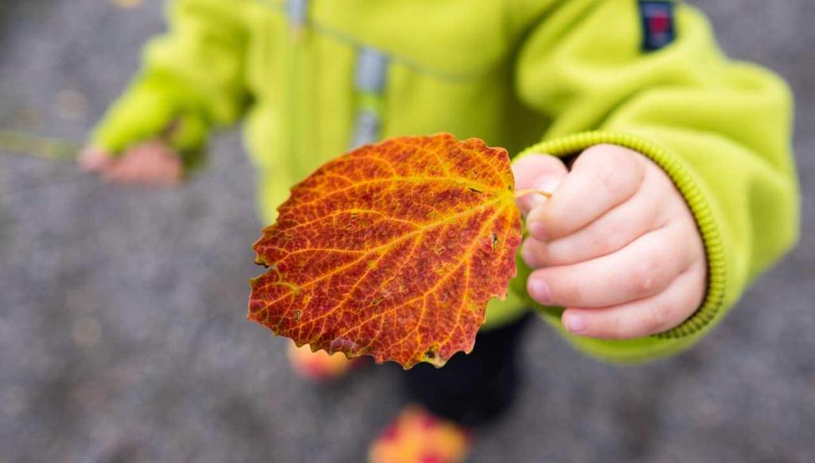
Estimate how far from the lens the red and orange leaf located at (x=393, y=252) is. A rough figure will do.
21 centimetres.

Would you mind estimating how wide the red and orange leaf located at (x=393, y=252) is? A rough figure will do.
5 centimetres.

